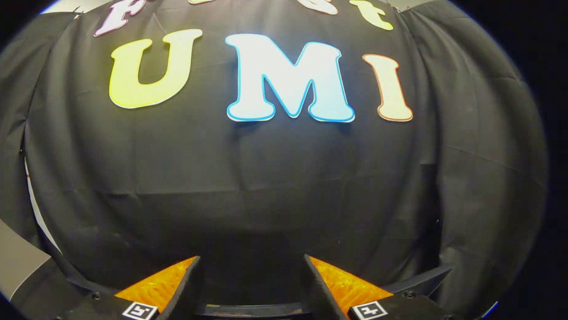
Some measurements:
distance from the spot at pixel column 421, row 124 to the spot at pixel column 212, row 148 (centimeters):
73
the spot at pixel column 305, row 241 ↔ the spot at pixel column 202, row 156 distance (centimeters):
40
estimated 3D distance, the spot at pixel column 84, row 160 to the spot at pixel column 321, row 176 (centimeters):
74
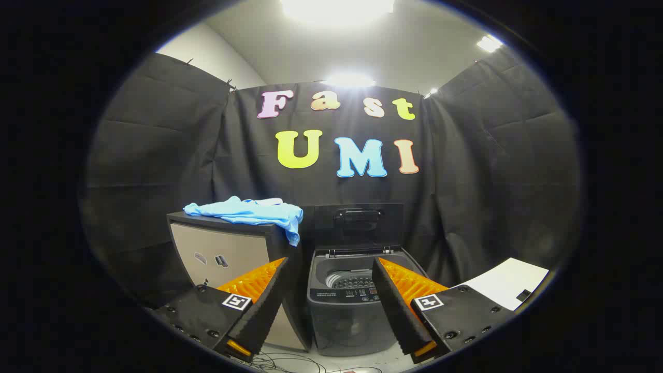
distance from the small top-loading washing machine located at column 348, row 311 to the dark cabinet located at column 228, row 248 (centimeters):
37
the spot at pixel column 316, row 118 ↔ the spot at pixel column 433, row 278 distance (centimeters):
169
estimated 3D distance, the spot at pixel column 277, row 156 to the spot at pixel column 423, row 204 (centimeters):
111
